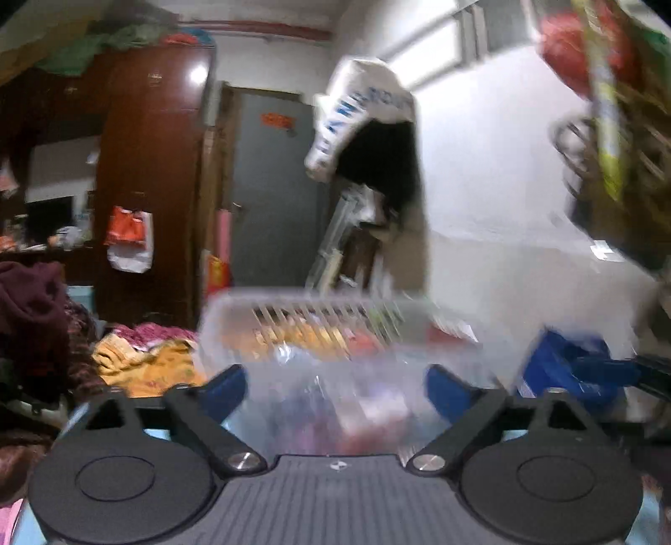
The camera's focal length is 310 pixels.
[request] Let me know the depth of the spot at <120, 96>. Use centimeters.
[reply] 156.8 centimeters from the camera.
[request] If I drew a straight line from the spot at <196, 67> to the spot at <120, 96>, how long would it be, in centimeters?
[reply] Looks like 62.6 centimeters.
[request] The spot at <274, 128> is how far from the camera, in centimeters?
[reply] I'd say 235.7 centimeters.
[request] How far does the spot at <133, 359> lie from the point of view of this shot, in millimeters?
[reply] Its depth is about 874 millimeters.
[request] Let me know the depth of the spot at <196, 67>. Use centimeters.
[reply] About 171.3 centimeters.
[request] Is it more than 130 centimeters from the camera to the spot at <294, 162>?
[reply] Yep.
